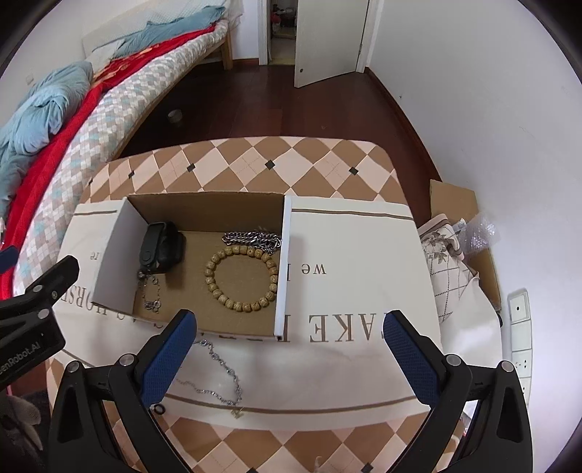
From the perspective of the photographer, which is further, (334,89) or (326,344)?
(334,89)

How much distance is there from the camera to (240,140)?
0.33 m

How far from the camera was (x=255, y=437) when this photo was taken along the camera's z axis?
0.16m

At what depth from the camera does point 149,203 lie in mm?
204

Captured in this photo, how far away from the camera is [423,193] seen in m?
0.90

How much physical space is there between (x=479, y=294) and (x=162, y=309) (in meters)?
0.78

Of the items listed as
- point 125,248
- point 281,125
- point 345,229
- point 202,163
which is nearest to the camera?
point 125,248

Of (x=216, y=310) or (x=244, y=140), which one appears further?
(x=244, y=140)

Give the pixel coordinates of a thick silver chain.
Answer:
[253,238]

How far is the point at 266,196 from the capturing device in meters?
0.20

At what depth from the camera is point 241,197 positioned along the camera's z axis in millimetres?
199

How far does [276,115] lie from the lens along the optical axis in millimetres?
1091

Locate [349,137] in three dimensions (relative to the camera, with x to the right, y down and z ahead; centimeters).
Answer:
(30.7, -56.3, 103.0)

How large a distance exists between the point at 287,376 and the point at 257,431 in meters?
0.07

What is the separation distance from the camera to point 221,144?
0.32m

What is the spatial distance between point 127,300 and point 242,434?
0.19 m

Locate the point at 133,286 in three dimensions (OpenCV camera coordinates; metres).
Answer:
(-0.180, 0.045, 0.210)

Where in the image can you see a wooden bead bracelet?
(242, 278)

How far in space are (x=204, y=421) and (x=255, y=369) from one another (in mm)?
84

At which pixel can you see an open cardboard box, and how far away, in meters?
(204, 207), 0.214 meters

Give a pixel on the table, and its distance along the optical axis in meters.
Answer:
(255, 160), 0.307 meters

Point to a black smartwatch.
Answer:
[162, 251]

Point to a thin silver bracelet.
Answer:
(151,291)
